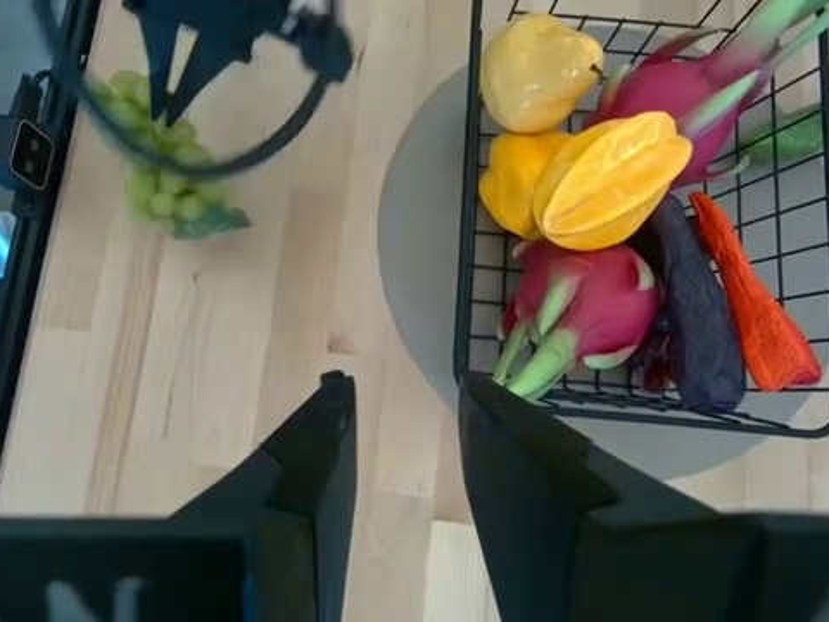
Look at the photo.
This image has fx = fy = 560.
Prompt: Left or right of the gripper: the carrot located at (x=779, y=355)? Tell me briefly.
Response: right

Prompt: What's the approach distance from the fingertips to the carrot? Tell me briefly.
Response: Roughly 8.0 in.

